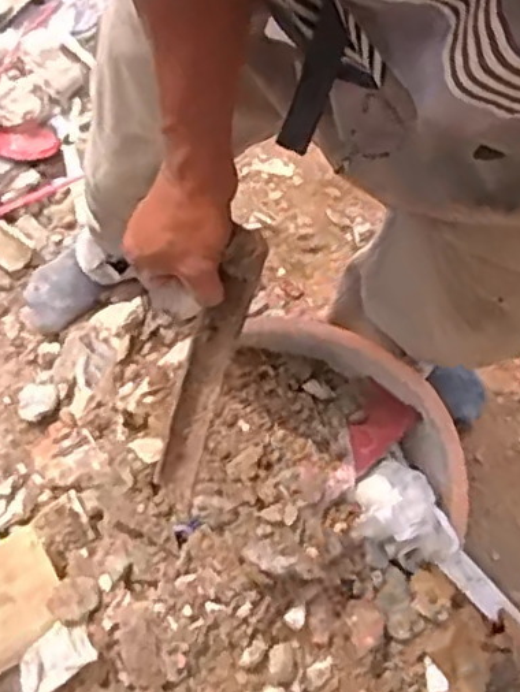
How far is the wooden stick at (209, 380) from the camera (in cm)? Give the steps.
Edge pixels: (251, 228), (166, 496)
Real span ≈ 23.2 cm
Span in the image = √((251 − 166)² + (496 − 228)²) = 281 px
Focal length ≈ 820 px
Distance = focal length × real span / span in the image = 820 × 23.2 / 281 = 67.7 cm
